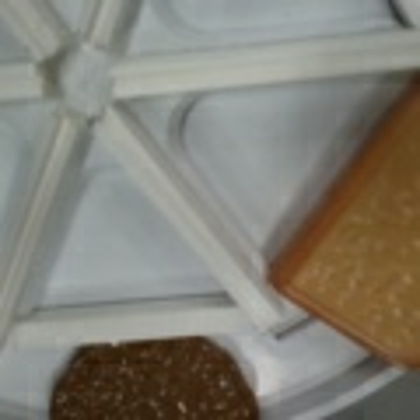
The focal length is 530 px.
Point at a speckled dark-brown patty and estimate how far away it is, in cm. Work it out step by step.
Location: (187, 379)
Endpoints: (61, 379), (243, 379)
Apparent span = 243 - 61 = 182 px
Actual span ~ 6.4 cm
Depth = focal length * actual span / apparent span = 530 * 6.4 / 182 = 18.6 cm
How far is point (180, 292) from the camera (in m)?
0.177
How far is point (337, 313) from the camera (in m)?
0.162
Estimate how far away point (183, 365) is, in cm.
18.6
